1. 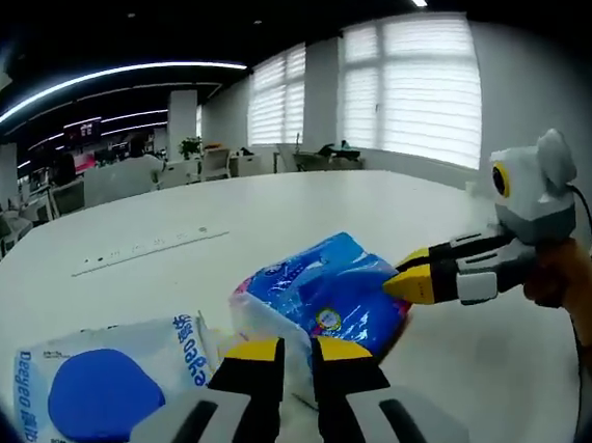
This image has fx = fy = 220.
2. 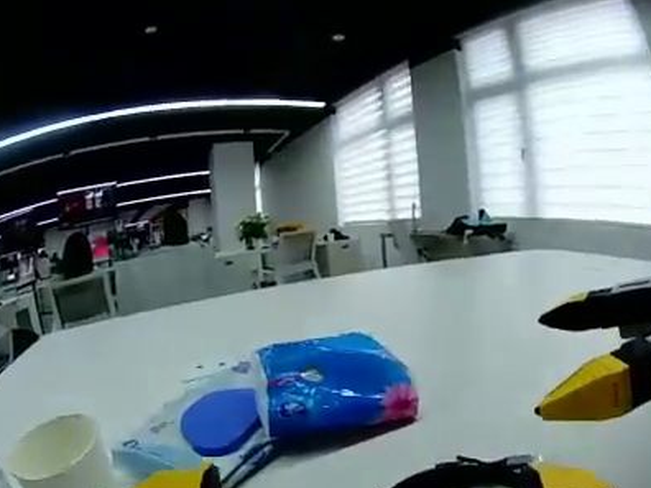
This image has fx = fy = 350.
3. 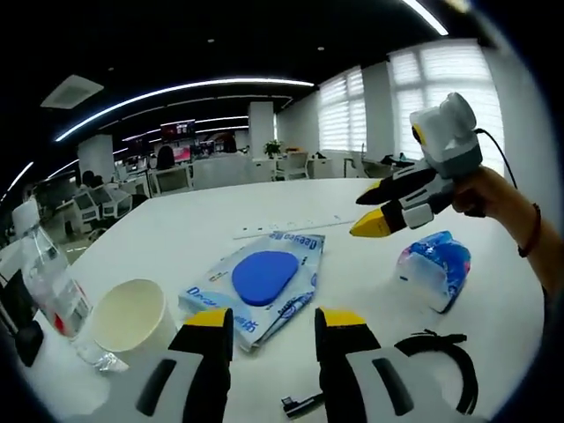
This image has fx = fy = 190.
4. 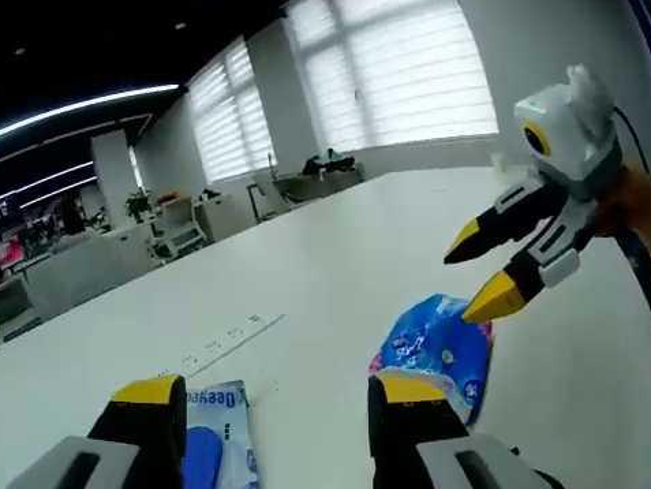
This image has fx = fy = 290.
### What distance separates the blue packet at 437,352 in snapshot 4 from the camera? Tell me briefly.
Maybe 9.0 inches.

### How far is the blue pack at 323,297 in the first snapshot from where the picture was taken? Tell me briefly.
Looks like 5.7 inches.

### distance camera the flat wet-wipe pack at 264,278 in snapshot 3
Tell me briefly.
Estimated at 9.1 inches.

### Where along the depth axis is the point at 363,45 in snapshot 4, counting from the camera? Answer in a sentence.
The camera is 82.0 inches from the point at 363,45 in snapshot 4.

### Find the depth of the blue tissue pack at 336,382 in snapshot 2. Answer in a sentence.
I'd say 10.9 inches.

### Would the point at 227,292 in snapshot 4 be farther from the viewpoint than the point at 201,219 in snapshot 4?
No

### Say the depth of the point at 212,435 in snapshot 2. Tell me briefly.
10.0 inches, roughly.

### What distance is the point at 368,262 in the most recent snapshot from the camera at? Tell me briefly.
Approximately 22.5 inches.

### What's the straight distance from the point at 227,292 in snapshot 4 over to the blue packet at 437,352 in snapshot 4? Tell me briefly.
~17.6 inches

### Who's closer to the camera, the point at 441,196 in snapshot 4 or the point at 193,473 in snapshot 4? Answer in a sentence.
Pretty sure it's the point at 193,473 in snapshot 4.

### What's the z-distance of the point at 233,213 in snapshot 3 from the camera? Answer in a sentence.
The camera is 20.3 inches from the point at 233,213 in snapshot 3.

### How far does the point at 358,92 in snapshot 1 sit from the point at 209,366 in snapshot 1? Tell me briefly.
Looks like 111.5 inches.

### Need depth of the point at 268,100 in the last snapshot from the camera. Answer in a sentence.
It's about 119.5 inches away.

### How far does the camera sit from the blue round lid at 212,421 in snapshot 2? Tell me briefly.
10.9 inches.

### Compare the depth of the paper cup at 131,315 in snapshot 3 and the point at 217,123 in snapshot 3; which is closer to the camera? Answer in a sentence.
The paper cup at 131,315 in snapshot 3 is in front.

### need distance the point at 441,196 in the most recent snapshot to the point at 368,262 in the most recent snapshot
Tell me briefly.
About 23.2 inches, straight-line.

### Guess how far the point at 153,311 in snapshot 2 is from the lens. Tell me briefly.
Close to 36.4 inches.

